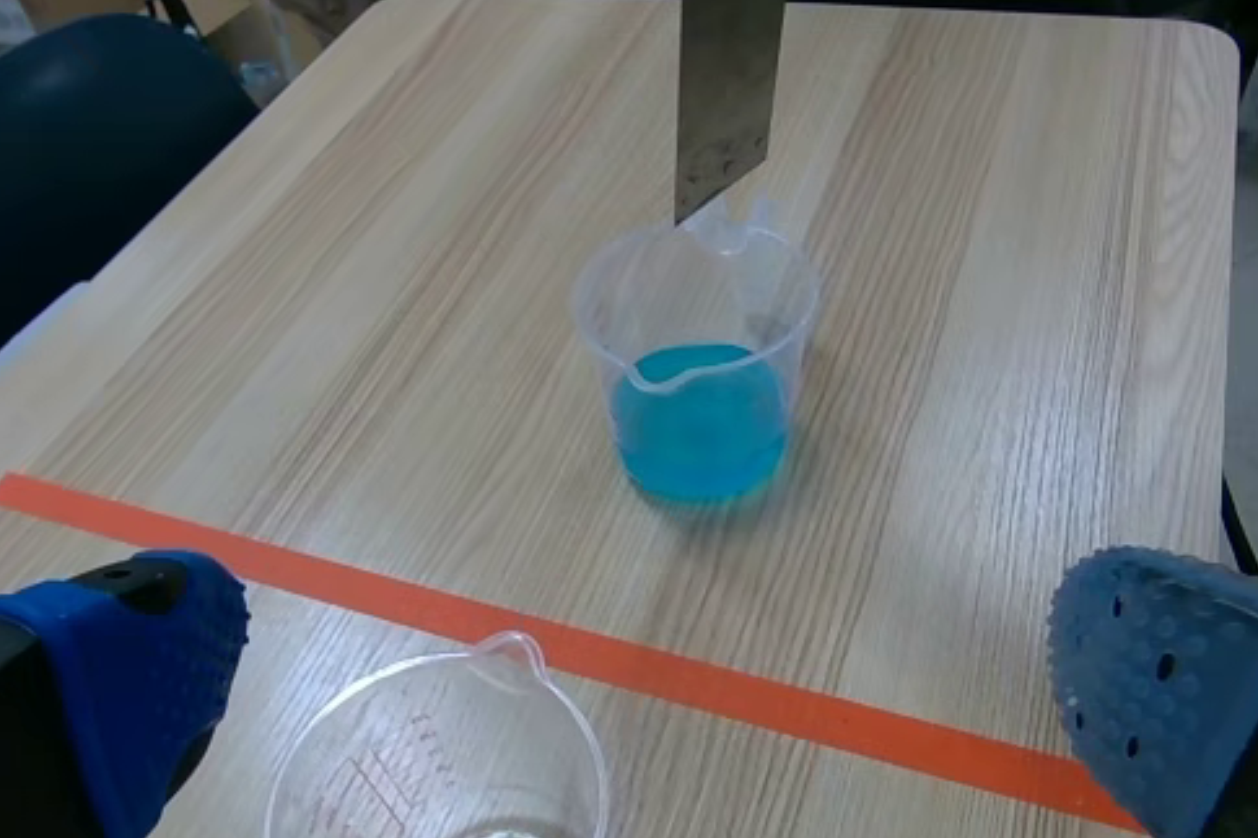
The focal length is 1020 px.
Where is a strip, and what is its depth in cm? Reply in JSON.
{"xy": [919, 745], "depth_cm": 35.2}
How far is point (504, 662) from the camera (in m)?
0.293
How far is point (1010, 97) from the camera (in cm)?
58.8
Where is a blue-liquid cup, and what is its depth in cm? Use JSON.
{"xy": [696, 312], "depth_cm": 45.2}
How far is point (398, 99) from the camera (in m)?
0.689
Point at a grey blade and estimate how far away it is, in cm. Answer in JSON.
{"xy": [719, 110], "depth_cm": 30.5}
